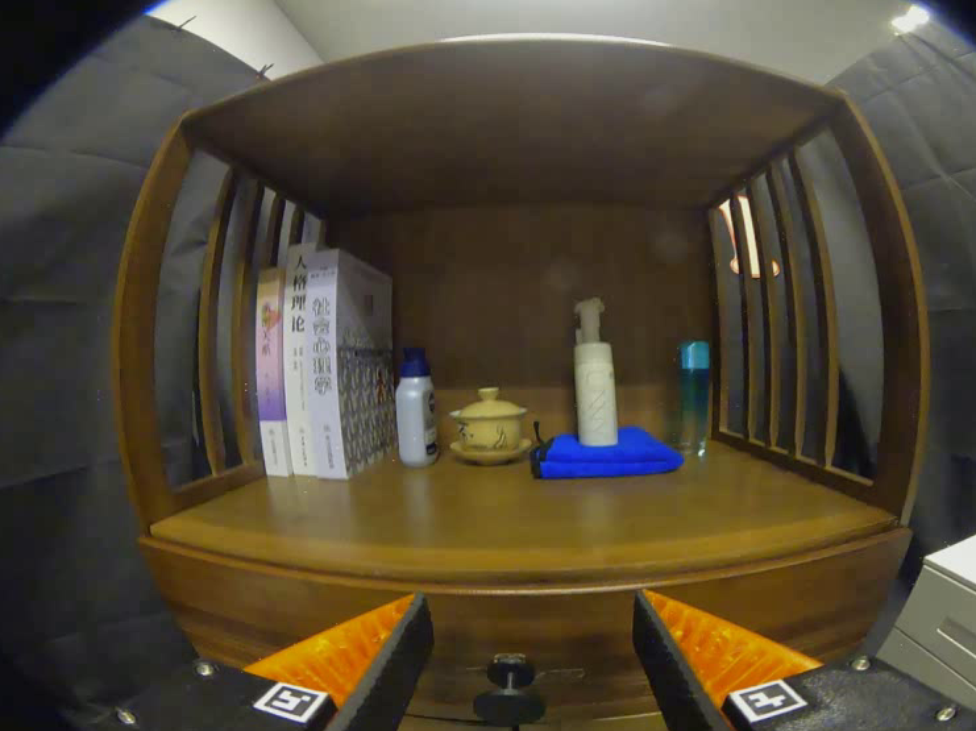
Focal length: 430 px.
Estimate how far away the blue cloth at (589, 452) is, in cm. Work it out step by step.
Physical span ≈ 12.8 cm
Opposite edges: (539, 456), (671, 448)
Span in the image = √((671 - 539)² + (456 - 448)²) = 132 px
Depth = focal length × physical span / span in the image = 430 × 12.8 / 132 = 41.7 cm
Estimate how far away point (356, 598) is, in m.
0.207
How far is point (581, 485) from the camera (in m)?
0.375
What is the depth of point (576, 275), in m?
0.534
